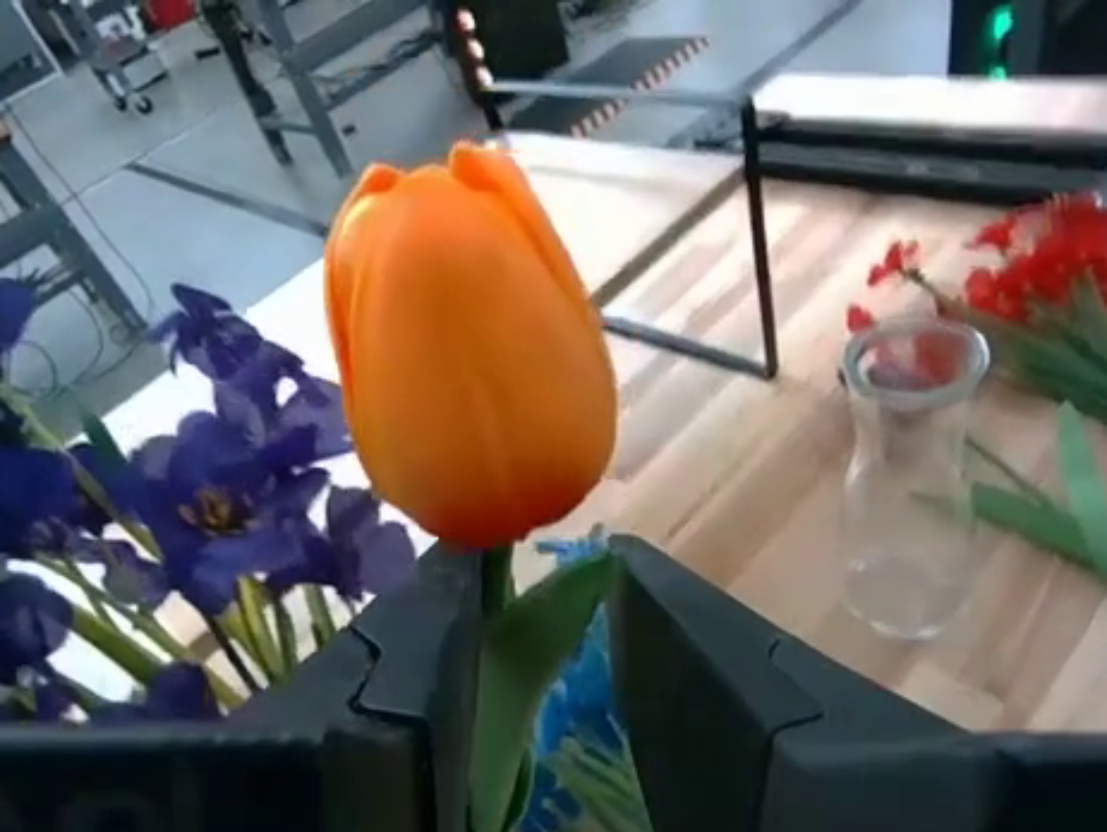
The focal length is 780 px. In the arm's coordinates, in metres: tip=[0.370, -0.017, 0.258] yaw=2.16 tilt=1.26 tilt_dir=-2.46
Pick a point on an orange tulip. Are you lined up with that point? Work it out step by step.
Orange tulip: pixel (473, 339)
Spot straight below the gripper: (553, 573)
Offset right in the image ≈ 0.001 m
Offset up in the image ≈ -0.006 m (measured parallel to the ground, though from here the point appears above the landing spot)
Image right, in the arm's axes = (cos(yaw), sin(yaw)) = (cos(2.16), sin(2.16)) = (-0.556, 0.831)
Image up, in the arm's axes = (-sin(yaw), cos(yaw)) = (-0.831, -0.556)
Move = offset right * image right + offset up * image up = 0.001 * (-0.556, 0.831) + (-0.006) * (-0.831, -0.556) = (0.004, 0.004) m
Goal = tip + move = (0.370, -0.017) + (0.004, 0.004) = (0.374, -0.013) m
Distance to move = sqrt(0.004^2 + 0.004^2) = 0.006 m
Lined up (within 0.02 m)? 0.006 < 0.02, so yes
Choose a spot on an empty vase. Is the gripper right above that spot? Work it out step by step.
Empty vase: pixel (906, 468)
Spot straight below the gripper: (553, 573)
Offset right in the image ≈ 0.115 m
Offset up in the image ≈ 0.150 m
Image right, in the arm's axes = (cos(yaw), sin(yaw)) = (cos(2.16), sin(2.16)) = (-0.556, 0.831)
Image up, in the arm's axes = (-sin(yaw), cos(yaw)) = (-0.831, -0.556)
Move = offset right * image right + offset up * image up = 0.115 * (-0.556, 0.831) + 0.150 * (-0.831, -0.556) = (-0.189, 0.012) m
Goal = tip + move = (0.370, -0.017) + (-0.189, 0.012) = (0.181, -0.005) m
Distance to move = sqrt((-0.189)^2 + 0.012^2) = 0.189 m
Lined up (within 0.02 m)? 0.189 >= 0.02, so no
